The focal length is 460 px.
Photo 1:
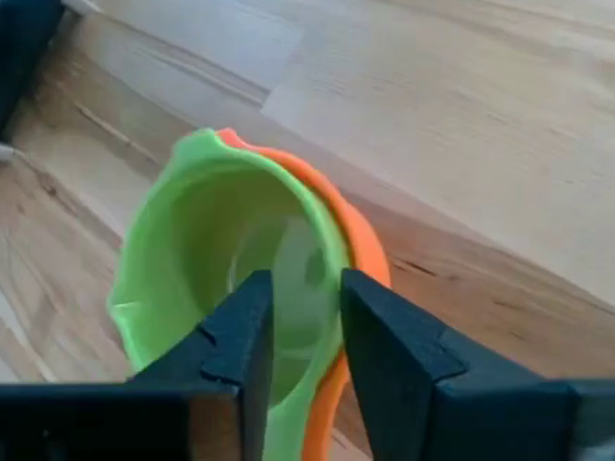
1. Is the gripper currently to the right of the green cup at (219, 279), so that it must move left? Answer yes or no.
Yes
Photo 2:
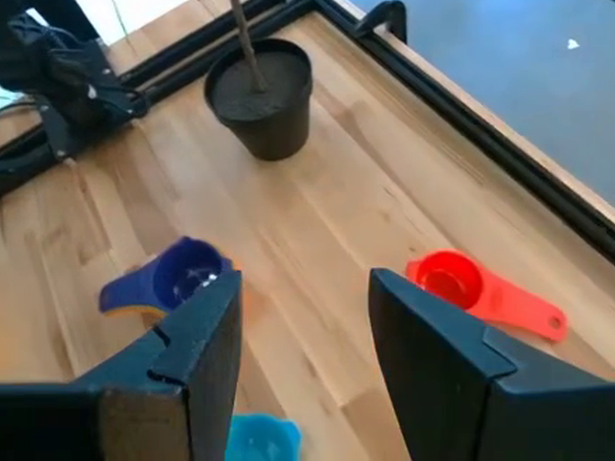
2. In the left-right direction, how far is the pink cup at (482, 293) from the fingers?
Right: 17.4 centimetres
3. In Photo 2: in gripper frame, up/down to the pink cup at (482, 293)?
Down: 14.9 centimetres
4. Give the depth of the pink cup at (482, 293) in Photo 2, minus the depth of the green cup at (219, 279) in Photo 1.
22.4 centimetres
